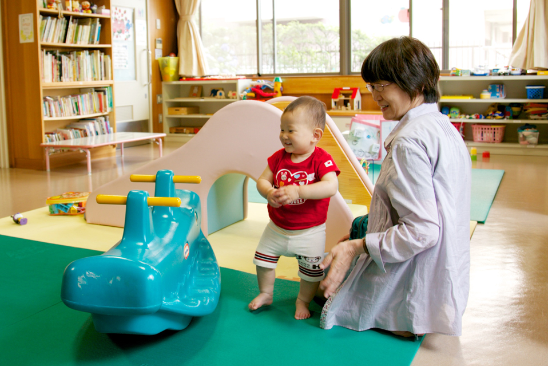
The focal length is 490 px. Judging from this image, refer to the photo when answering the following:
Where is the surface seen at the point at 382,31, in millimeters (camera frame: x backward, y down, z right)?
(-6651, -2054, 1475)

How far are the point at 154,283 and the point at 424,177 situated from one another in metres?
0.81

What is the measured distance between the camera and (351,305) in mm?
1638

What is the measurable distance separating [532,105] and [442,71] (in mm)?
1155

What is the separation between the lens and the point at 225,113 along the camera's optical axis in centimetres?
248

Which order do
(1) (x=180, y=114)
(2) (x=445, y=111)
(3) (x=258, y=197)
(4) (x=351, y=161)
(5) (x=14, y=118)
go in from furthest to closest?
(1) (x=180, y=114)
(2) (x=445, y=111)
(5) (x=14, y=118)
(3) (x=258, y=197)
(4) (x=351, y=161)

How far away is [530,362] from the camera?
1.47 meters

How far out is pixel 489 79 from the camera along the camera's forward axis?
5.86 metres

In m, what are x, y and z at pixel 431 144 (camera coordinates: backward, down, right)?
(-1.43, -0.11, 0.46)

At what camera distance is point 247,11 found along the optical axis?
7454 millimetres

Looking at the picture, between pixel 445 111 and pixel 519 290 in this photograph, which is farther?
pixel 445 111

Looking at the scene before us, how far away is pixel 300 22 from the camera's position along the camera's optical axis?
7156 mm

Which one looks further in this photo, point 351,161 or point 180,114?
point 180,114

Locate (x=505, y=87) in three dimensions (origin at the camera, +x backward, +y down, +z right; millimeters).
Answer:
(-6067, -1184, 2869)

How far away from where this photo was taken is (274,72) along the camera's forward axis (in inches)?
292

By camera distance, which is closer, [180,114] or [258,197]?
[258,197]

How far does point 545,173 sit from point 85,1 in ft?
17.7

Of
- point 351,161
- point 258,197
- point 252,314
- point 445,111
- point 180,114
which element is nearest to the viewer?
point 252,314

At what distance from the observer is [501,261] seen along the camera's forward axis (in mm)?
2345

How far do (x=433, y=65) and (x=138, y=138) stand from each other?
4.49 meters

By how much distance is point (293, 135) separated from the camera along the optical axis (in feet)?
5.51

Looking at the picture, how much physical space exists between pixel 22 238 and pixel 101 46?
3.70 metres

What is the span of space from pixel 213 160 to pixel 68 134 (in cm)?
362
